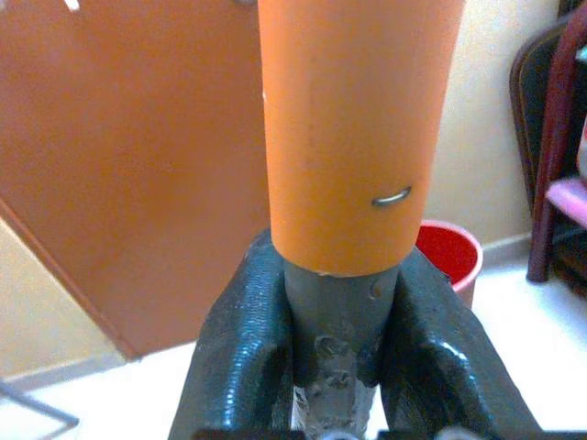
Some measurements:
(1) Where along the depth axis is the point at x=105, y=339, counting from the camera?
Solution: around 46.2 inches
(2) Does the camera see the point at x=303, y=355 from a shorter distance than the point at x=529, y=264? (yes/no)
Solution: yes
(3) What's the z-distance of the point at x=546, y=20 from the camera?
Solution: around 32.5 inches
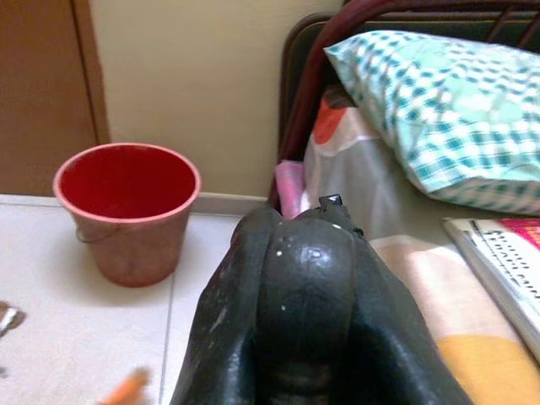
(4) Where along the depth axis is the point at x=159, y=238, counting from the camera?
Solution: around 31.0 inches
(5) Does the camera see the point at x=328, y=51 from a shorter distance than the point at x=254, y=50? (yes/no)
Solution: yes
(6) What's the z-distance of the point at x=167, y=39 from the camera?
Solution: around 30.1 inches
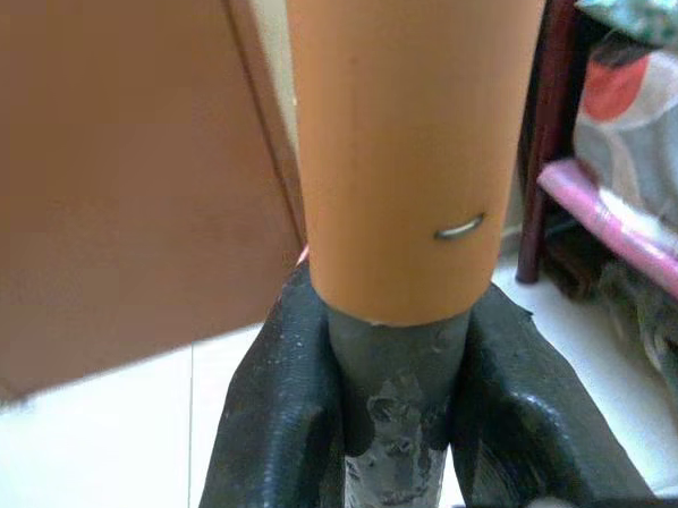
(7) Where along the depth axis is the point at x=616, y=146, counting from the camera?
Solution: around 28.1 inches
(8) Does the camera see the point at x=625, y=354 from a shorter distance than the point at x=624, y=128? (yes/no)
Solution: no
(9) What's the z-distance of the point at x=185, y=456 from the camera?
Solution: around 34.8 inches
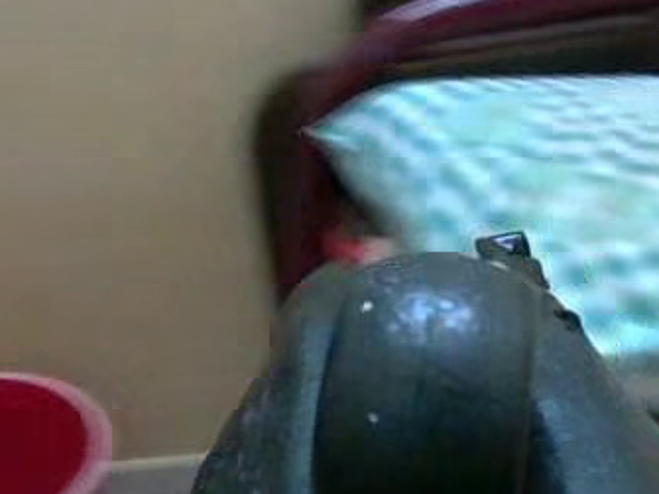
(10) Where along the depth axis is the point at x=508, y=158, counting from the camera?
Solution: around 22.3 inches
(11) Does the camera see the point at x=553, y=117 from a shorter distance than the point at x=67, y=85? (yes/no)
Solution: yes
(12) What's the z-distance of the point at x=217, y=264 from the camera?
Solution: around 38.4 inches
